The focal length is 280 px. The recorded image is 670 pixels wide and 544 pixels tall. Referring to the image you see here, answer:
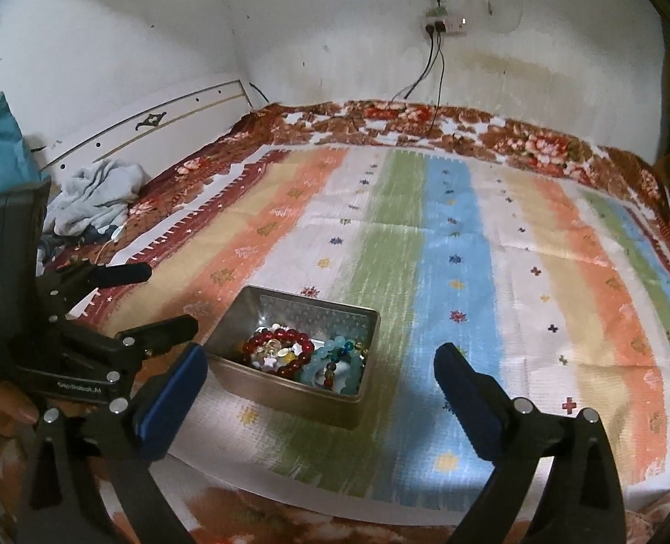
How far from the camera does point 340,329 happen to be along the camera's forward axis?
0.928 feet

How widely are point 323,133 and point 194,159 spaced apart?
1.524 ft

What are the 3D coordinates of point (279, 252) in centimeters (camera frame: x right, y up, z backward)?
(-8.8, 3.1, -43.8)

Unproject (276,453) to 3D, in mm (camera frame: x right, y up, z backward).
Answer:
(-51, -166, -214)

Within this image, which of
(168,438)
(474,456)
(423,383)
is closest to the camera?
(168,438)

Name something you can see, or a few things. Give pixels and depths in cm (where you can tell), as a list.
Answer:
- blue-green bead bracelet [341,362]
- silver metal tin [277,392]: 21.6 cm
- red bead bracelet [277,341]
- striped cloth [483,270]: 38.0 cm

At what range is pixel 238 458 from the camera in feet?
0.676

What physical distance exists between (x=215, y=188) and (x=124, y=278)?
0.534m

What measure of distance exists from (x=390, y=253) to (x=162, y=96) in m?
1.058

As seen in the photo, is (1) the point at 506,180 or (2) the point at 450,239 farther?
(1) the point at 506,180

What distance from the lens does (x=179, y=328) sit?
0.147m

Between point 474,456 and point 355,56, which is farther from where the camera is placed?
point 355,56

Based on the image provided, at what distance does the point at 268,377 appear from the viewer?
20.6 centimetres

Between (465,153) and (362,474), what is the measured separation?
86.9 cm

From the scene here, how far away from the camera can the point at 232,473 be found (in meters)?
0.193

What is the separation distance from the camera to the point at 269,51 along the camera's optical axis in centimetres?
102.8

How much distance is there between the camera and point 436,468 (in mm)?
189

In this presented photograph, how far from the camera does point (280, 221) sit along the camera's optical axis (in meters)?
0.510
